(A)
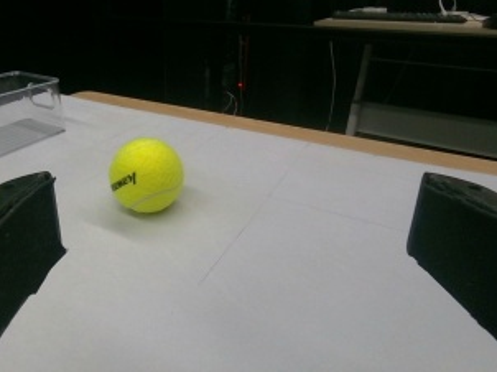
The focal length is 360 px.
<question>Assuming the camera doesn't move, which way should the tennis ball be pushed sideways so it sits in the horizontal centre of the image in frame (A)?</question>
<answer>right</answer>
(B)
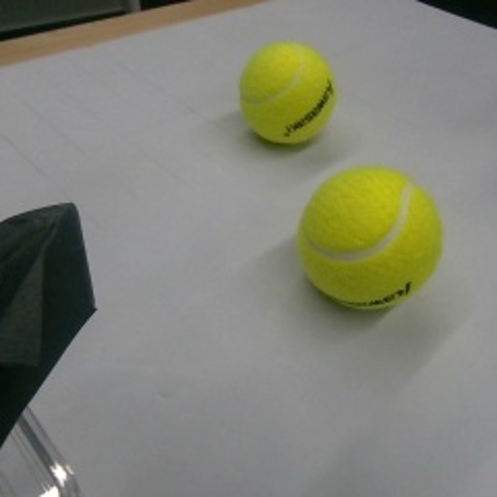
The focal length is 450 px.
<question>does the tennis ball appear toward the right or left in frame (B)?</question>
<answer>right</answer>
